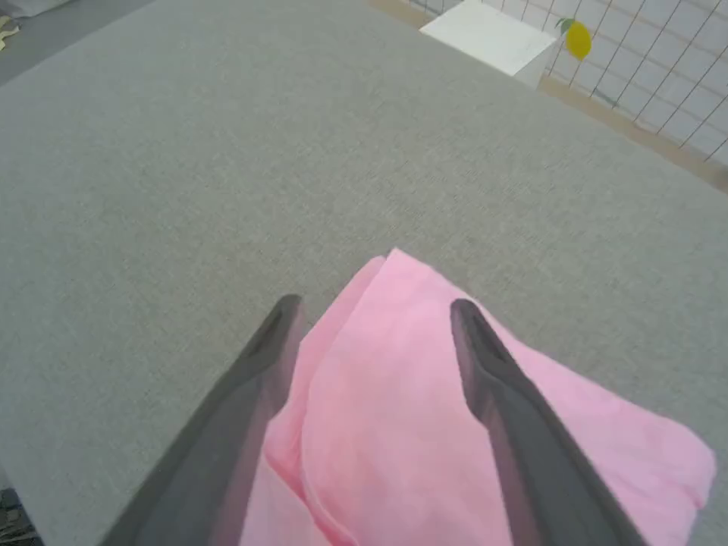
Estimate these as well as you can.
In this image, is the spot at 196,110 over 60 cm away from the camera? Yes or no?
no

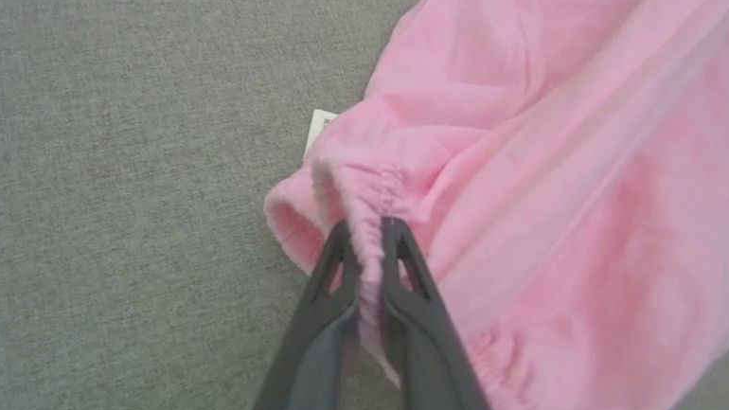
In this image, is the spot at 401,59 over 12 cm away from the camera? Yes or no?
yes

